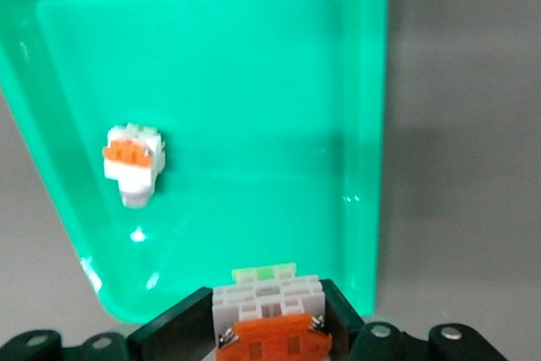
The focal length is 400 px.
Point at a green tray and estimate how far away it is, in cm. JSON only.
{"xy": [241, 48], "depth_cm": 27.0}
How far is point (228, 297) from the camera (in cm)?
12.8
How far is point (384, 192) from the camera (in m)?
0.316
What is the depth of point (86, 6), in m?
0.269
